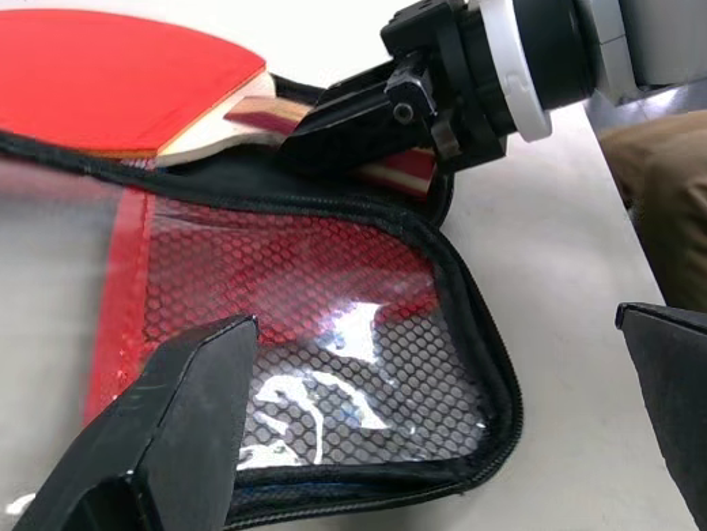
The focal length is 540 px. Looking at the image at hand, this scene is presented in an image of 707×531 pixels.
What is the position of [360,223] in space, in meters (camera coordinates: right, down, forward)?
(0.003, -0.016, 0.215)

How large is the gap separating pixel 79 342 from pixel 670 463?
0.163 m

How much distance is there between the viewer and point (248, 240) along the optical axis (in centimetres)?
19.9

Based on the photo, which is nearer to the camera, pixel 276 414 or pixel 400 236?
pixel 276 414

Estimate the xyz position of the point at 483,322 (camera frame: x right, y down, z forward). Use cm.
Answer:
(4.5, 2.0, 18.5)

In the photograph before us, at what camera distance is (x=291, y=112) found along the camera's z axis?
0.803ft

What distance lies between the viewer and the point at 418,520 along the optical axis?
0.133 meters

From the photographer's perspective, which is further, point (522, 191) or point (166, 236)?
point (522, 191)

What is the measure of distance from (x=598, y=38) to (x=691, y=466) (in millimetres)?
139

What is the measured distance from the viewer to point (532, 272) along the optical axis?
0.729 ft

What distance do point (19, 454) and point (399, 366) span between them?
107 mm

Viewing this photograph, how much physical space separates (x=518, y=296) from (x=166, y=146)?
0.503 ft

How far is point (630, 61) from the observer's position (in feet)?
0.555

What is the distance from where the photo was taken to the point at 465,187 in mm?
268

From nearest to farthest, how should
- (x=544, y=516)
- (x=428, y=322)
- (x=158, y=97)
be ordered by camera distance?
(x=544, y=516)
(x=428, y=322)
(x=158, y=97)

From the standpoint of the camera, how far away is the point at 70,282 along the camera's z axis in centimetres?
18.5

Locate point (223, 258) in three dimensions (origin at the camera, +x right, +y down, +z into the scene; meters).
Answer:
(-0.045, -0.002, 0.190)

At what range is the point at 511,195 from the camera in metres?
0.271

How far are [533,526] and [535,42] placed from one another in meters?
0.147

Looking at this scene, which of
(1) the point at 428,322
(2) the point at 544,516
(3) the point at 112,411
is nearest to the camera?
(3) the point at 112,411

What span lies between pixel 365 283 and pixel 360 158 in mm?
49

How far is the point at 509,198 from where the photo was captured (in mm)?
269
